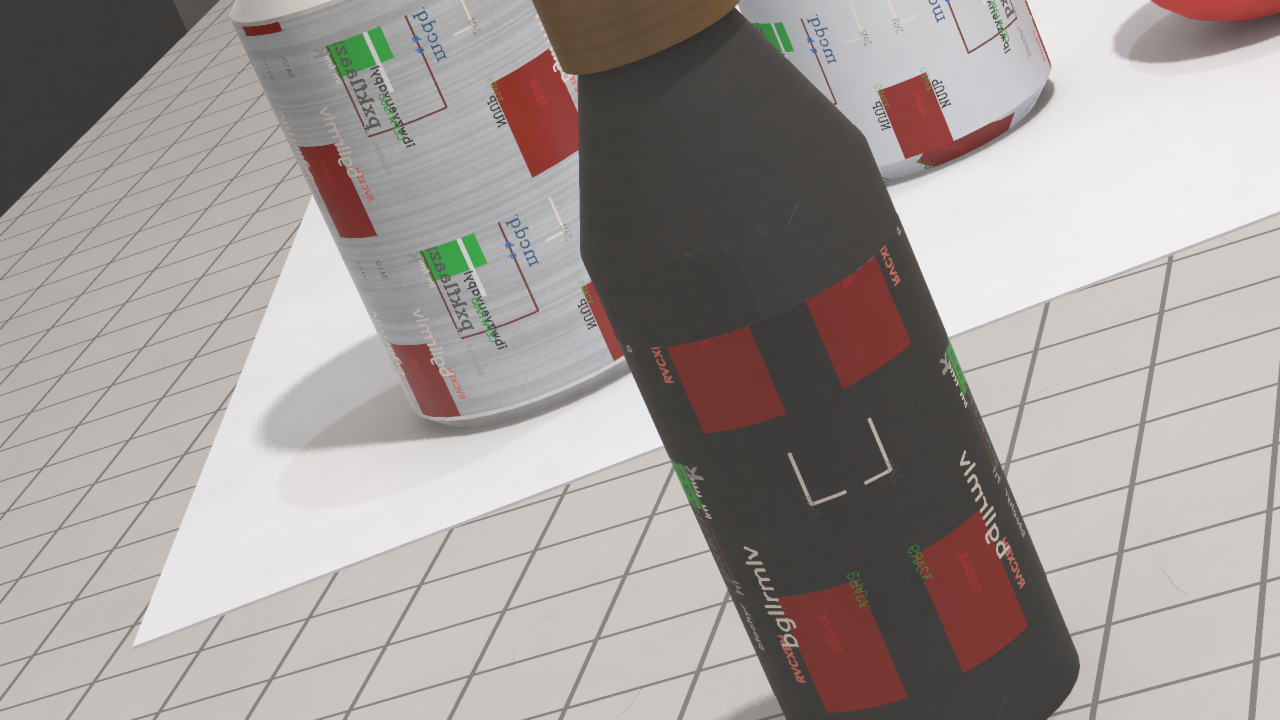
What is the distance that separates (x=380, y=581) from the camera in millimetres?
730

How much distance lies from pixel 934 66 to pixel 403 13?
14.0 cm

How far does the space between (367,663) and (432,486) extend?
0.09 metres

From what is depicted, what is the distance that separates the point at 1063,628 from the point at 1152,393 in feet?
0.35

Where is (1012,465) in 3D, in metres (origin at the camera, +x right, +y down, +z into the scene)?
(0.070, 0.020, 0.649)

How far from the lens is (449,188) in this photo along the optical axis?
76.6cm

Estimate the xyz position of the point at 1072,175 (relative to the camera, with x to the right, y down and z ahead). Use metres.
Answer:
(0.098, -0.042, 0.789)

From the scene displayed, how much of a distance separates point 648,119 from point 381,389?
0.34 m

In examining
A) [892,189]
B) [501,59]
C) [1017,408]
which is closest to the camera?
[1017,408]

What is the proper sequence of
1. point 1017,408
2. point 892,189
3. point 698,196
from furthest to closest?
point 892,189 > point 1017,408 > point 698,196

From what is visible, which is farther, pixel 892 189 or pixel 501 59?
pixel 892 189

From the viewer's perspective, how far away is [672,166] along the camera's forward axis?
0.52 m

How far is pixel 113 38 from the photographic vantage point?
5.478 feet

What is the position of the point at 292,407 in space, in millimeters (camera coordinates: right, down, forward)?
(-87, 12, 870)

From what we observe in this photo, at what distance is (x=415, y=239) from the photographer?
773mm

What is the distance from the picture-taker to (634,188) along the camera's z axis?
1.709 feet

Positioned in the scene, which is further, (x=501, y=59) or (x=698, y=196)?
(x=501, y=59)

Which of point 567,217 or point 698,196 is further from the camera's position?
point 567,217

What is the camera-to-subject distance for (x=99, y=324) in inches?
40.61

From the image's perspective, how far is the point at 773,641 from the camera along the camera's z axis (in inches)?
21.54

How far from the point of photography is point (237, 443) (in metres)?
0.86

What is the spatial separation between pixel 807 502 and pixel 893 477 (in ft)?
0.04

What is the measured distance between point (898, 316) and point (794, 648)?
5.6 cm
